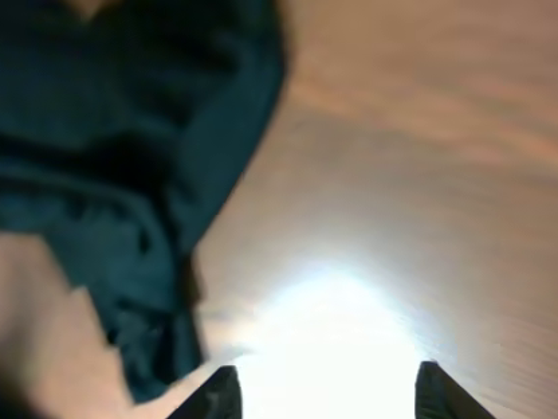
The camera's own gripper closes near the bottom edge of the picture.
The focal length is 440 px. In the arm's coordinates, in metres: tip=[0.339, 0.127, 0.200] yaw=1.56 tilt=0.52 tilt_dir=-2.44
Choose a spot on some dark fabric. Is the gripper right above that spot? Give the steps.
Dark fabric: at (82, 126)
Where the gripper would land: (437, 279)
Error right in the picture ≈ -0.277 m
Error up in the picture ≈ 0.115 m
Picture right, in the arm's axes = (cos(yaw), sin(yaw)) = (cos(1.56), sin(1.56)) = (0.011, 1.000)
Picture up, in the arm's axes = (-sin(yaw), cos(yaw)) = (-1.000, 0.011)
Move = error right × picture right + error up × picture up = -0.277 × (0.011, 1.000) + 0.115 × (-1.000, 0.011) = (-0.118, -0.276) m
New position = tip + move = (0.339, 0.127) + (-0.118, -0.276) = (0.221, -0.149) m
Distance to move = √((-0.118)² + (-0.276)²) = 0.300 m
Lined up (within 0.02 m)? 0.300 ≥ 0.02, so no
